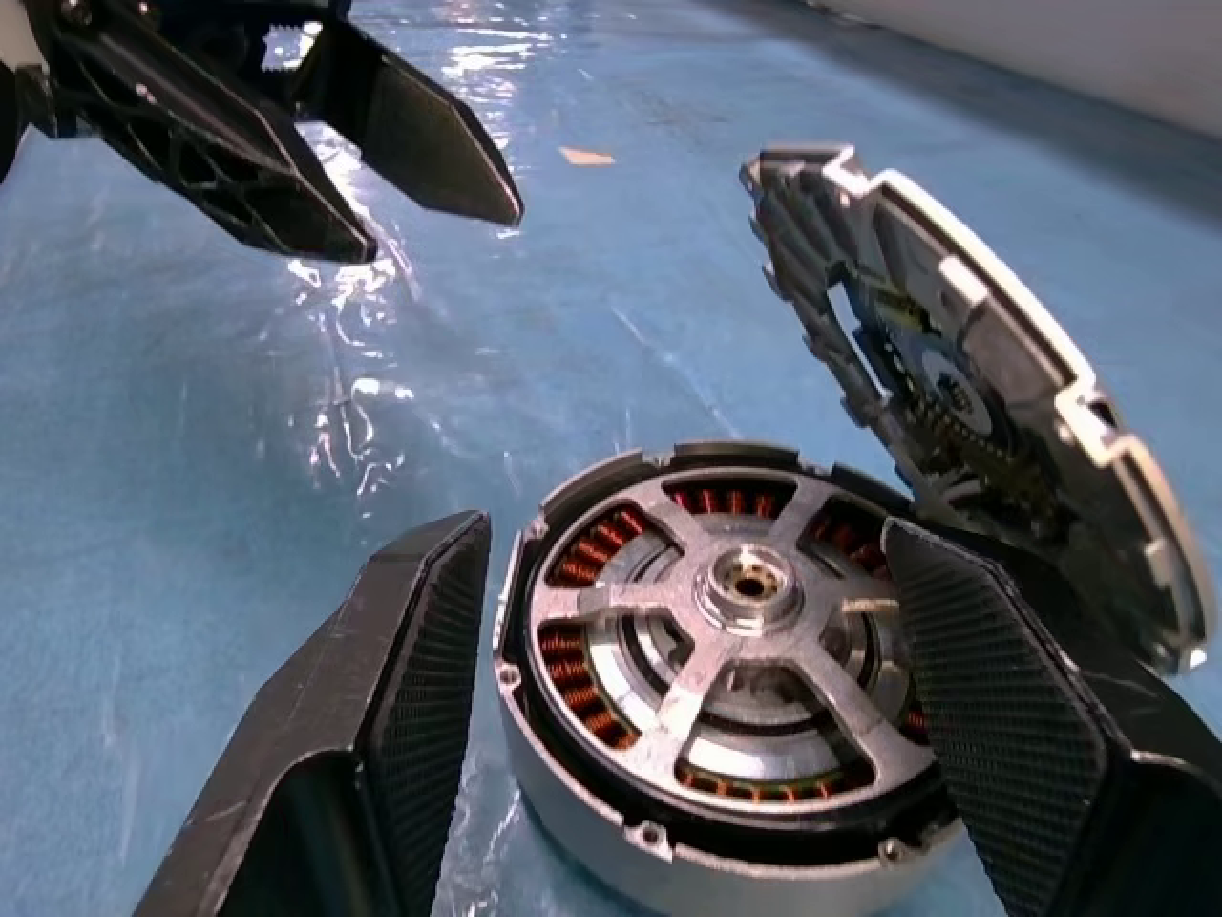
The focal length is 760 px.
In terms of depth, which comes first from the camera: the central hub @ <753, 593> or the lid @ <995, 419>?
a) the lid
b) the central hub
a) the lid
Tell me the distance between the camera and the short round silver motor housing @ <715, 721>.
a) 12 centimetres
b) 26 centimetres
a) 12 centimetres
